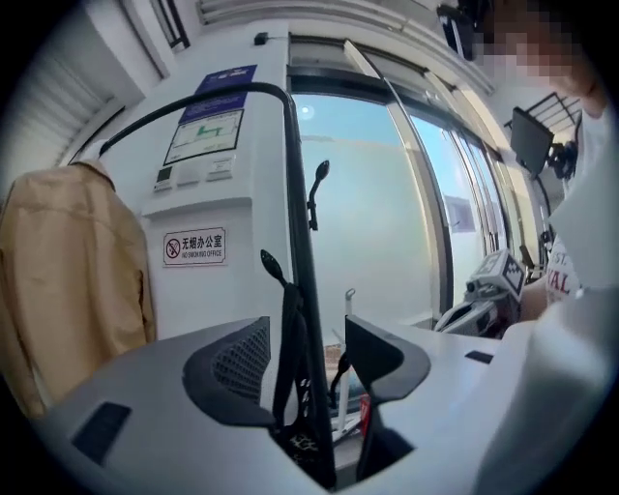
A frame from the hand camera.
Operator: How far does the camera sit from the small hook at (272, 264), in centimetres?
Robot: 17.5 cm.
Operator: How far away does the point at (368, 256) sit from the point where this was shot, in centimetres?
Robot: 77.2 cm.
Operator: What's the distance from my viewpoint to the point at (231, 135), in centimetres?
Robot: 38.5 cm.
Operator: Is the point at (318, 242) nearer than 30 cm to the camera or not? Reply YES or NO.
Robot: NO.
